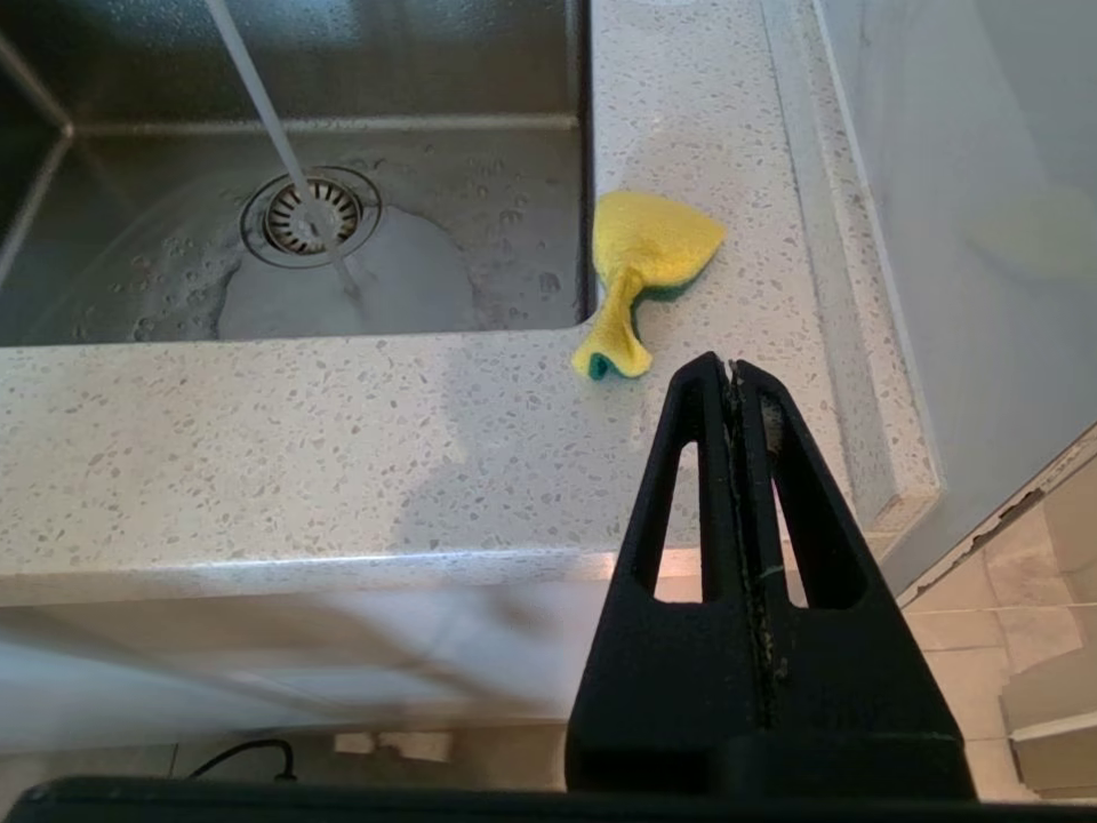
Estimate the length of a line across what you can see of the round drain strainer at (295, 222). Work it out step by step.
Physical size ≈ 11.5 cm
Endpoints: (242, 237), (379, 199)
Size in the image = √((379 − 242)² + (237 − 199)²) = 142 px
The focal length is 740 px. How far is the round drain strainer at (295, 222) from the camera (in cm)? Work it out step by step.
Depth = focal length × physical size ÷ size in the image = 740 × 11.5 ÷ 142 = 59.9 cm
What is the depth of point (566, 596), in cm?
30.2
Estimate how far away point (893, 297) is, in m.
0.251
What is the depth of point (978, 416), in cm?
20.6
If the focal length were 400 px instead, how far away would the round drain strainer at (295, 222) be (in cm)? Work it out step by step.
Depth = focal length × physical size ÷ size in the image = 400 × 11.5 ÷ 142 = 32.4 cm
